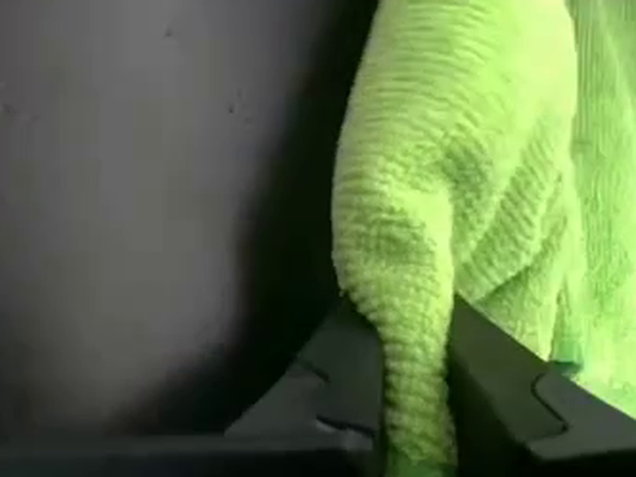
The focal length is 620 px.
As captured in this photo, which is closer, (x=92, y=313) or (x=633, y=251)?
(x=92, y=313)

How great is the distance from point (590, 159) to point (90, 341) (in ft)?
0.394

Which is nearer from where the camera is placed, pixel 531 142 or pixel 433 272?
pixel 433 272

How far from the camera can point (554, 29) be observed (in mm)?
123

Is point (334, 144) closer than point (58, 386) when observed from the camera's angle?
No

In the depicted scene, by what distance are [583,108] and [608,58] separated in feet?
0.061

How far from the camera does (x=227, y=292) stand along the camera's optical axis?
0.327ft

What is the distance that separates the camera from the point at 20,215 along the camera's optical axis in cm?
8.5

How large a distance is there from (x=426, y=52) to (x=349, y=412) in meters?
0.066

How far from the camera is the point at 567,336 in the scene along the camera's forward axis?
137 millimetres

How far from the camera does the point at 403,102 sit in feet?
0.334

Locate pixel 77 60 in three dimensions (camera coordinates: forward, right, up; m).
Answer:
(0.093, -0.036, 0.027)

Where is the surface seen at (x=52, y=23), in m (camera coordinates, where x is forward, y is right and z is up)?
(0.091, -0.039, 0.032)

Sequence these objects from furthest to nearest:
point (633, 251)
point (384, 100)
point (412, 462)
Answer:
point (633, 251) > point (384, 100) > point (412, 462)

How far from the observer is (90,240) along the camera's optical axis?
90 millimetres

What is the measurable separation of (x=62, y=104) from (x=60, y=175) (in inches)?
0.42

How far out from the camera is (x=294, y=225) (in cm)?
10.8

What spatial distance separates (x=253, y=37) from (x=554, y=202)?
7.3 cm

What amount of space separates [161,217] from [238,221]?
0.042ft

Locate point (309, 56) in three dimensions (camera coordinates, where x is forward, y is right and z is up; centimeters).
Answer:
(11.6, -0.2, 3.5)

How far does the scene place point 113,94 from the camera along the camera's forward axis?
0.310 ft

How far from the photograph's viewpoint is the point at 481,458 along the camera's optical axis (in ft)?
0.220

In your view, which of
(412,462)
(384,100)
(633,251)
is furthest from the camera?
(633,251)
